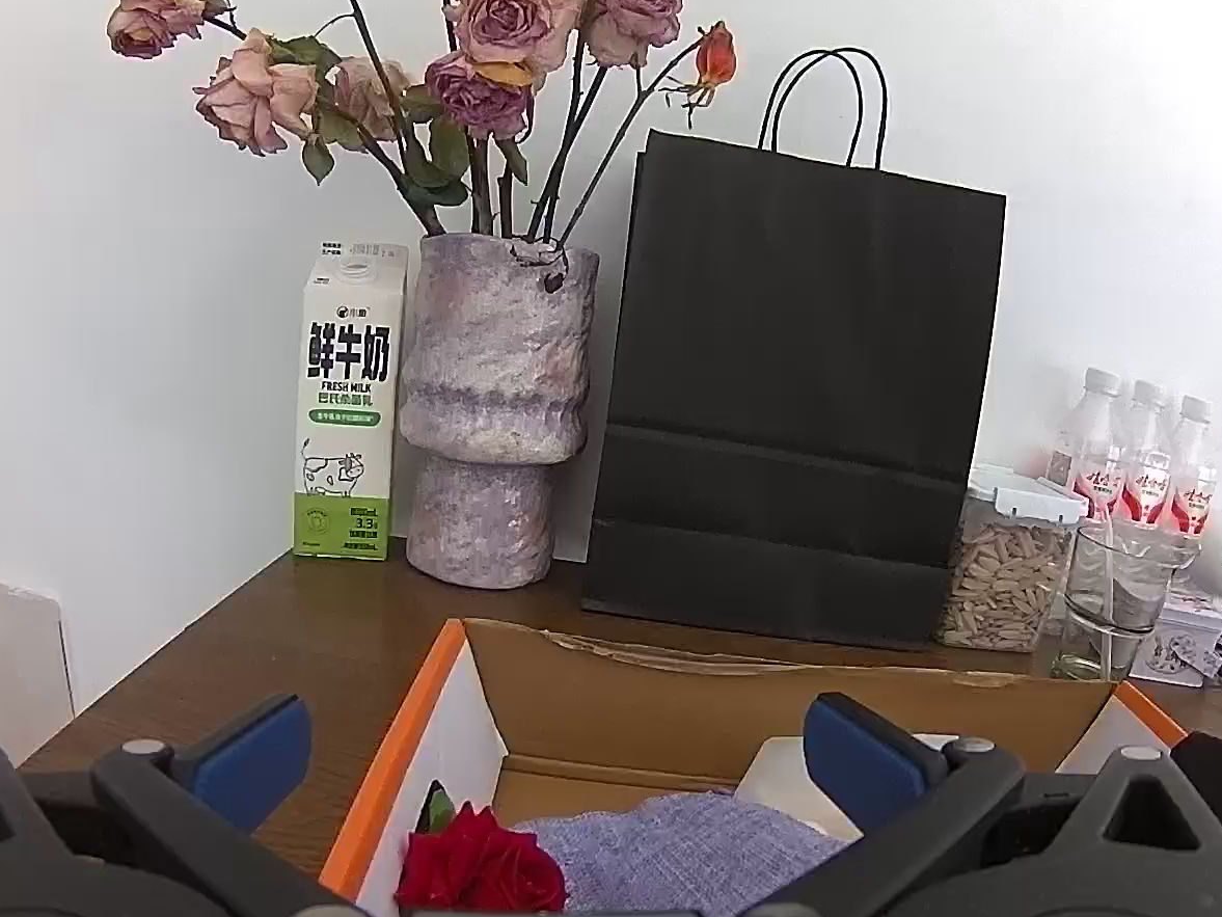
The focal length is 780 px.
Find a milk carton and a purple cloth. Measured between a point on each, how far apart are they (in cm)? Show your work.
Milk carton: at (354, 293), depth ≈ 52.3 cm
Purple cloth: at (711, 856), depth ≈ 21.7 cm
Gap in the image plane ≈ 32.1 cm
Depth gap = 52.3 − 21.7 = 30.6 cm
Total distance = √(gap in the image plane² + depth gap²) = √(32.1² + 30.6²) = 44.3 cm
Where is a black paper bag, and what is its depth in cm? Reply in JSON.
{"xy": [804, 340], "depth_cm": 48.5}
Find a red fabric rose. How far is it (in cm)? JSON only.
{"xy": [474, 865], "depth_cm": 20.0}
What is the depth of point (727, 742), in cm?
32.7
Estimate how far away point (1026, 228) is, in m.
0.536
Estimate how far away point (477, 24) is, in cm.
35.8
